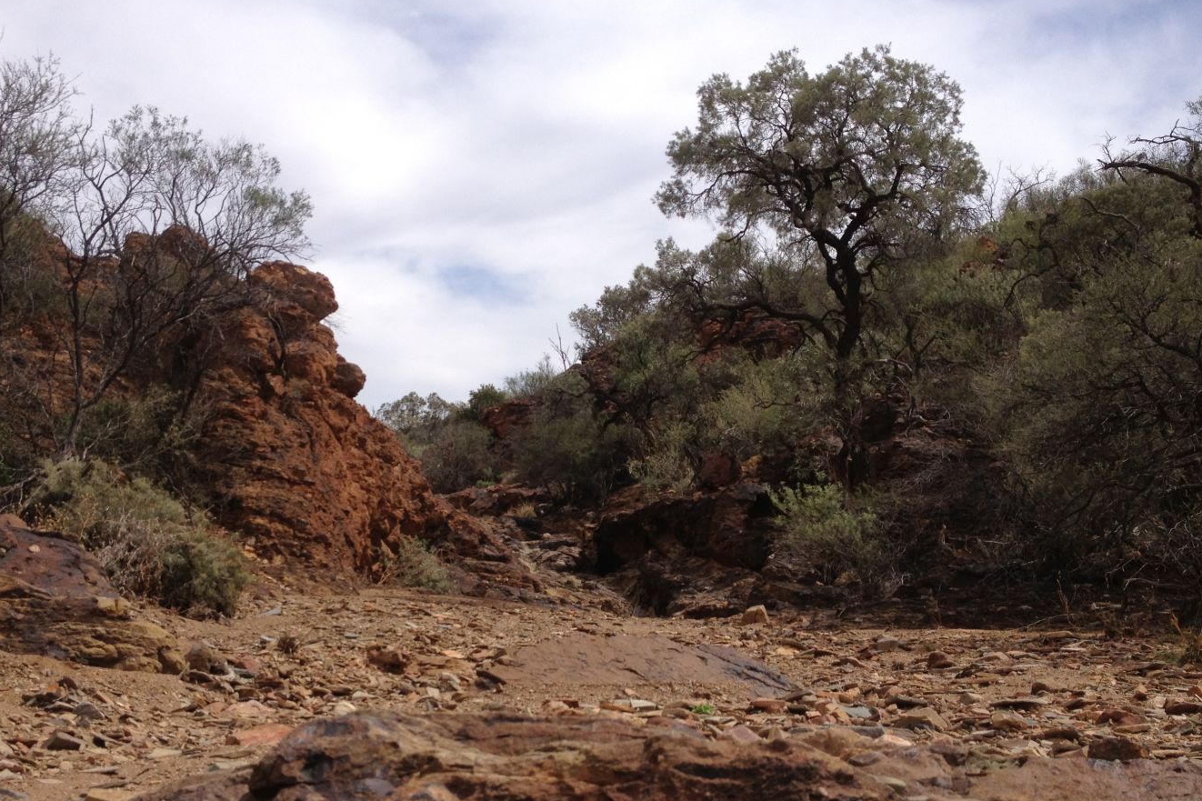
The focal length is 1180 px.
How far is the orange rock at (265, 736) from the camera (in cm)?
557.4
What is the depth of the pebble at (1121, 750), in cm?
440.2
